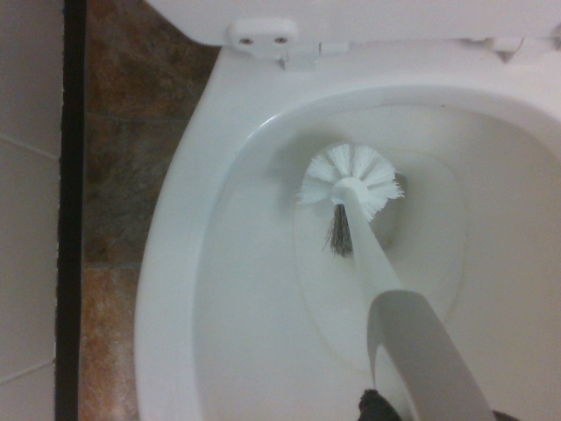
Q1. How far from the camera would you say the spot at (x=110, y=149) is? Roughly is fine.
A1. The spot at (x=110, y=149) sits about 72 cm away.

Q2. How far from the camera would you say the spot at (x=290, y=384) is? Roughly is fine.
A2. The spot at (x=290, y=384) sits about 45 cm away.

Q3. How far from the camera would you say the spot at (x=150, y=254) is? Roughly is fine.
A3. The spot at (x=150, y=254) sits about 33 cm away.

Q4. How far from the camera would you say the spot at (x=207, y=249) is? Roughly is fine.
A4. The spot at (x=207, y=249) sits about 34 cm away.

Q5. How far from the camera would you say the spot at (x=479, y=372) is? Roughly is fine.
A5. The spot at (x=479, y=372) sits about 45 cm away.

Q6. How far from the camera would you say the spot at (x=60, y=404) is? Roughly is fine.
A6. The spot at (x=60, y=404) sits about 64 cm away.

